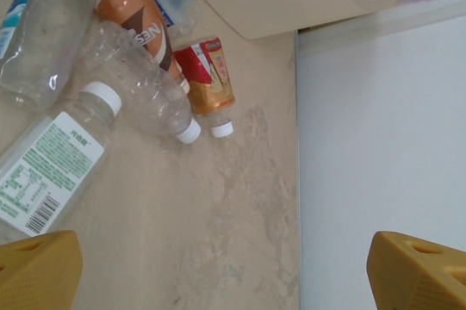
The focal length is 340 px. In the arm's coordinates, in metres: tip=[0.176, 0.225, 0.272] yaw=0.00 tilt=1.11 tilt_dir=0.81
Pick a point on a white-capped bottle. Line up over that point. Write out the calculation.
White-capped bottle: at (34, 170)
Spot straight below the gripper: left of the picture
Offset right in the picture ≈ 0.044 m
Offset up in the picture ≈ 0.037 m
Picture right, in the arm's axes = (cos(yaw), sin(yaw)) = (cos(0.00), sin(0.00)) = (1.000, 0.000)
Picture up, in the arm's axes = (-sin(yaw), cos(yaw)) = (0.000, 1.000)
Move = offset right × picture right + offset up × picture up = 0.044 × (1.000, 0.000) + 0.037 × (0.000, 1.000) = (0.044, 0.037) m
New position = tip + move = (0.176, 0.225) + (0.044, 0.037) = (0.220, 0.262) m
Length of the move = √(0.044² + 0.037²) = 0.057 m
Already lined up (within 0.02 m)? 0.057 ≥ 0.02, so no
